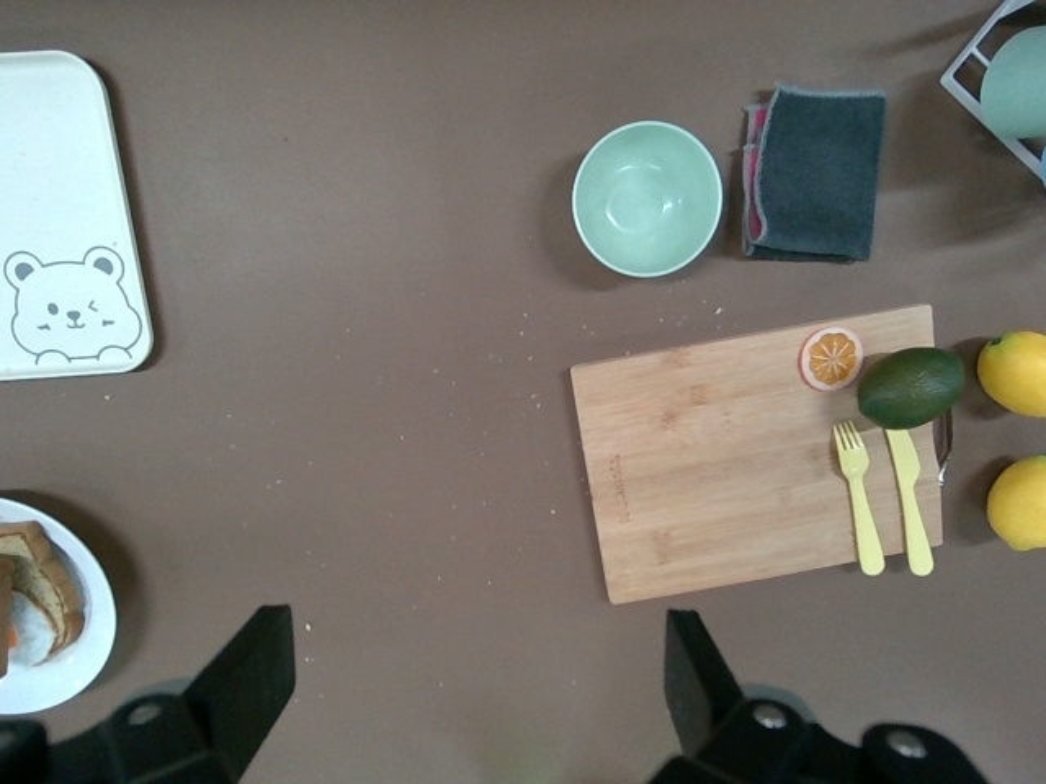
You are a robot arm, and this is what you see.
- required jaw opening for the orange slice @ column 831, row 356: 5.8 cm.
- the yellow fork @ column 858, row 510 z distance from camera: 59.5 cm.
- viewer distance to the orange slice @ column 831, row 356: 56.4 cm.
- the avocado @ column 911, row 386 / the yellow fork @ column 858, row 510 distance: 14.0 cm.
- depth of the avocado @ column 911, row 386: 51.7 cm.
